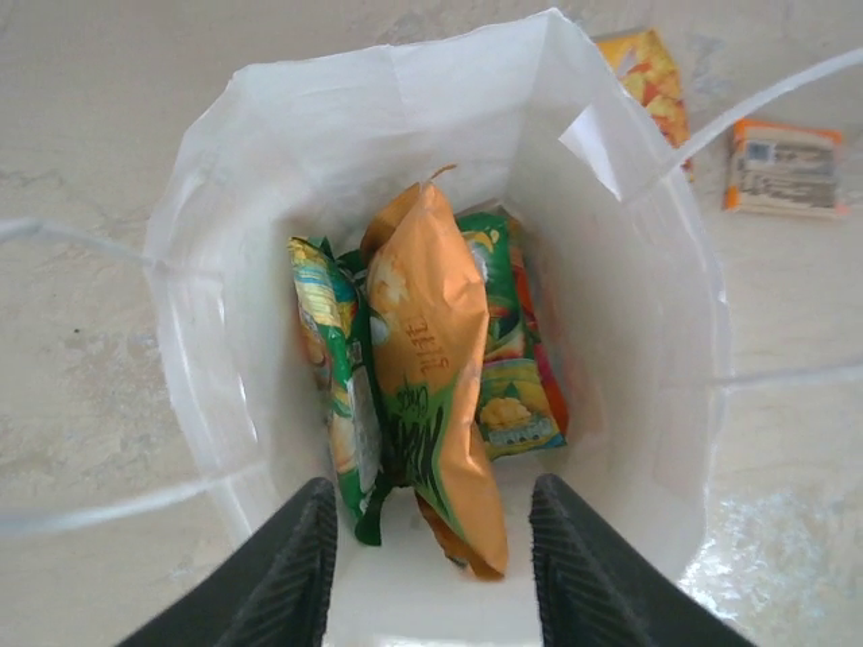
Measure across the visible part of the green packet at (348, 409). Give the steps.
Physical size ≈ 16.6 cm
Edge pixels: (322, 238), (369, 543)
Apparent size = sqrt((369 - 322)^2 + (543 - 238)^2) = 309 px
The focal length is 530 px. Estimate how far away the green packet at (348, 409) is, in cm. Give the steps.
Depth = focal length * physical size / apparent size = 530 * 16.6 / 309 = 28.5 cm
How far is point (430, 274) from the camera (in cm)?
22.7
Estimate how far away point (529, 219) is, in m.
0.36
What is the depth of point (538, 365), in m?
0.36
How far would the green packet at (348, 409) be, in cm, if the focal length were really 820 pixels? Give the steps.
Depth = focal length * physical size / apparent size = 820 * 16.6 / 309 = 44.1 cm
